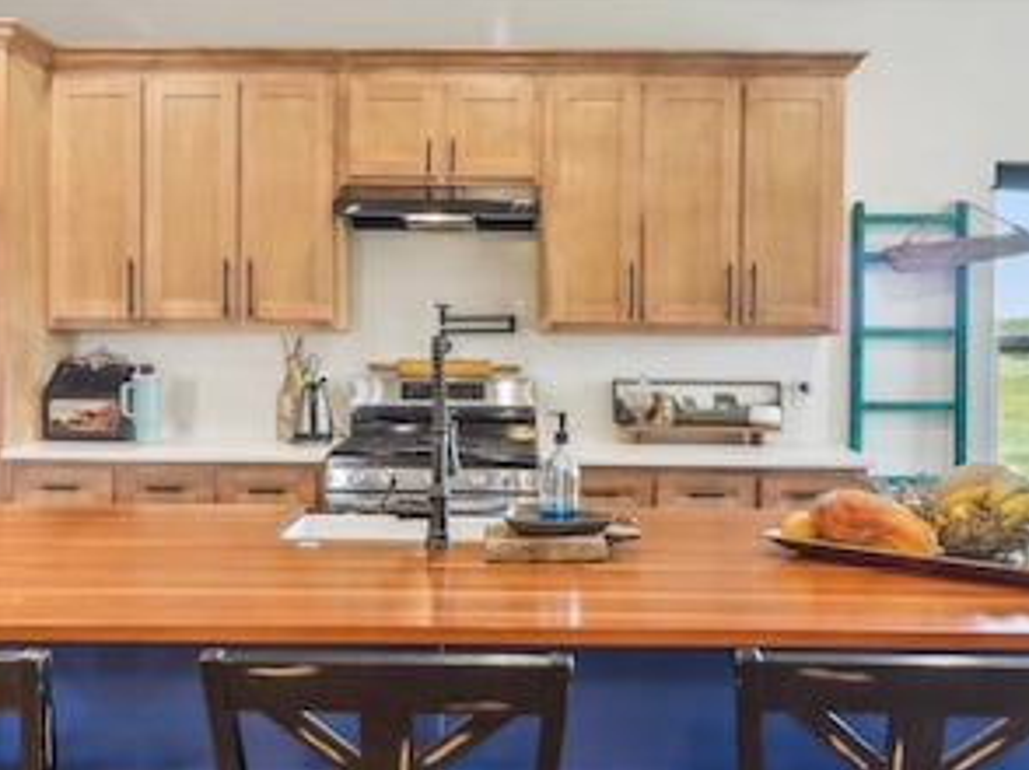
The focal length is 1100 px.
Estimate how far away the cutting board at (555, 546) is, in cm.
199.7
